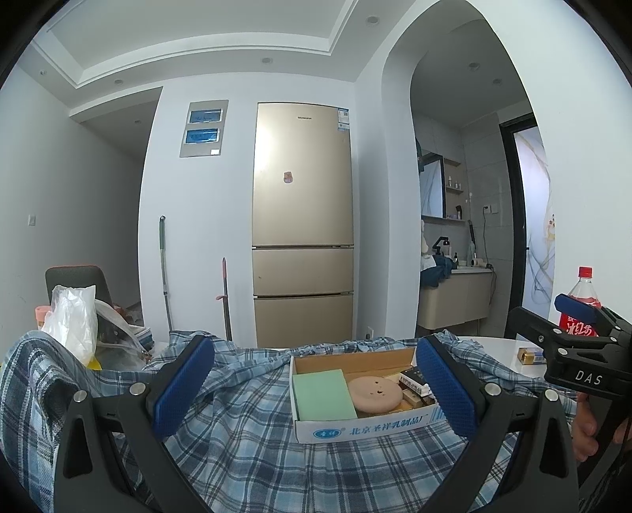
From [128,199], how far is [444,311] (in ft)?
13.401

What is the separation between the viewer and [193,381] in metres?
0.081

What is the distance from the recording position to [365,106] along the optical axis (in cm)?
154.2

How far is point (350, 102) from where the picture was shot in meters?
1.705

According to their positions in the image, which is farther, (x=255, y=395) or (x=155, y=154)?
(x=155, y=154)

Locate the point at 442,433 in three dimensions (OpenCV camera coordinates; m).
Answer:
(0.161, 0.214, 0.223)

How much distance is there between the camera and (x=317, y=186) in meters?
1.198

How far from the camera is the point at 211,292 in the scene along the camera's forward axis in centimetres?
160.0

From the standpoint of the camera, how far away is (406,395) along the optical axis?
0.976ft

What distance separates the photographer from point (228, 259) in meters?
1.609

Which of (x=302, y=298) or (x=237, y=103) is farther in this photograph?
(x=237, y=103)

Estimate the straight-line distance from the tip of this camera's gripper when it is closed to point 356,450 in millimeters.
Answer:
205

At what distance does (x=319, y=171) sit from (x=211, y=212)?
2.751ft

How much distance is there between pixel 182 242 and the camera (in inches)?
60.20

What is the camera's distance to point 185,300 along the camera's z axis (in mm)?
1563

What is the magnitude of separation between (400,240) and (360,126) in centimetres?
101.7

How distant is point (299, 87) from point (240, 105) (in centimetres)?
51.0

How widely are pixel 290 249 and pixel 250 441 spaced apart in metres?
1.016

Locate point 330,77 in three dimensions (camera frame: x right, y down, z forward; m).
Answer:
(0.120, -1.633, 1.624)

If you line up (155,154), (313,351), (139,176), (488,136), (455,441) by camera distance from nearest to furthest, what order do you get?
1. (455,441)
2. (313,351)
3. (155,154)
4. (488,136)
5. (139,176)

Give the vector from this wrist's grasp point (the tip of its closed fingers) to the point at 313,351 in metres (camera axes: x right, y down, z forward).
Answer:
(-0.005, 0.134, 0.333)

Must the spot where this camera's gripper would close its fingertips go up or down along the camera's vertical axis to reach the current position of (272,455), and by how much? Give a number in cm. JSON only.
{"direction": "down", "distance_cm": 17.9}

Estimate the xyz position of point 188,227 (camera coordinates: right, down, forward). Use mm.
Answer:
(-902, -271, 1531)

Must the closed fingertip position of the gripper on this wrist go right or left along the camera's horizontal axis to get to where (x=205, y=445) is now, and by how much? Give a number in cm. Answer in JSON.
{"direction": "left", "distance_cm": 13.0}

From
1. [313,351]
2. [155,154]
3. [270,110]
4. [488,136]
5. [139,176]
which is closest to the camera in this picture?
[313,351]

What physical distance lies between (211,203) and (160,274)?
64.3cm
